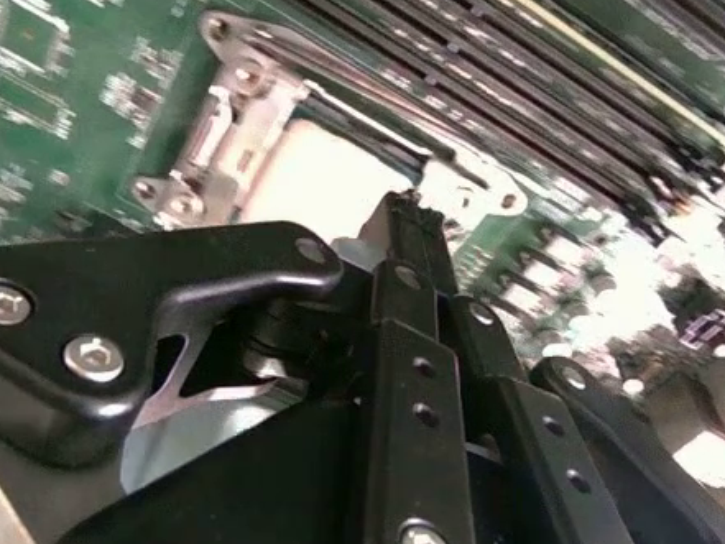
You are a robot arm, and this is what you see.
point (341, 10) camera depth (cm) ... 16.3
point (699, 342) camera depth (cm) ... 20.3
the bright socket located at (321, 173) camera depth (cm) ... 18.4
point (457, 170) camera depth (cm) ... 18.6
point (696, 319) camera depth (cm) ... 20.0
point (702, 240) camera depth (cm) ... 19.8
